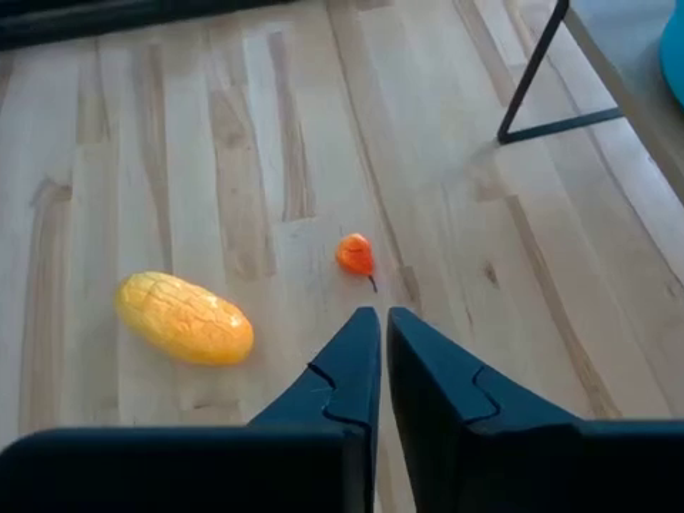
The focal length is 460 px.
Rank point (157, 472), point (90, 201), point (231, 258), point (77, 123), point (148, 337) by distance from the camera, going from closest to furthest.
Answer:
point (157, 472), point (148, 337), point (231, 258), point (90, 201), point (77, 123)

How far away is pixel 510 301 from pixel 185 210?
28.9cm

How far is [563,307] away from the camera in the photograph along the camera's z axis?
36.6cm

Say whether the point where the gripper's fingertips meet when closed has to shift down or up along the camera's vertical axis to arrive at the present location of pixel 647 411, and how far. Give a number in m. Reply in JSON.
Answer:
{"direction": "down", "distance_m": 0.094}

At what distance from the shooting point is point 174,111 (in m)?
0.47

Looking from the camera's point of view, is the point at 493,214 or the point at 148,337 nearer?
the point at 148,337

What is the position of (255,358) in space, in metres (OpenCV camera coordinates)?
(-0.066, 0.078, 0.360)

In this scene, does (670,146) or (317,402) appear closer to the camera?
(317,402)

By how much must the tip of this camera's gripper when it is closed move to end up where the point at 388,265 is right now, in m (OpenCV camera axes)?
(0.027, -0.010, 0.279)

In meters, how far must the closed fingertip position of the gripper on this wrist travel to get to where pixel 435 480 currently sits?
0.04

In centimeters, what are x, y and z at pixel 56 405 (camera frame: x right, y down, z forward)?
(-21.5, 11.2, 34.9)

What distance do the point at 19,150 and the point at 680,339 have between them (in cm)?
60.7

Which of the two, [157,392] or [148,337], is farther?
[157,392]

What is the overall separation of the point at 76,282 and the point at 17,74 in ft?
0.89

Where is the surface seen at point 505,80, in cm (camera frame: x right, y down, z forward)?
(16.5, -17.8, 46.6)

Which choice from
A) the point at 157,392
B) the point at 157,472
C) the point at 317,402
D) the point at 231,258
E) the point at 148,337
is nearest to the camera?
the point at 157,472

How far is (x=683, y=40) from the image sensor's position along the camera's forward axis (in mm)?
234

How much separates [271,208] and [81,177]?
0.609 feet

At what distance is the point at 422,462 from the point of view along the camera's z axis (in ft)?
0.26

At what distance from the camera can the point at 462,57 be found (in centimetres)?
48.2

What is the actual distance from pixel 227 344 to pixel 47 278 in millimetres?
193

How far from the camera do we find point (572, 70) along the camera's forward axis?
0.47m

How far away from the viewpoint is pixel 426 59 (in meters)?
0.48

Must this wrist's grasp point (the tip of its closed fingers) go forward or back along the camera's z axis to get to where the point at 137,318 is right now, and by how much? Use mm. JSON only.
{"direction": "forward", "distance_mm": 217}

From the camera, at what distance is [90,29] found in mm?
509

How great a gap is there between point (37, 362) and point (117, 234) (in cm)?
11.9

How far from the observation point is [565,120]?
1.449 ft
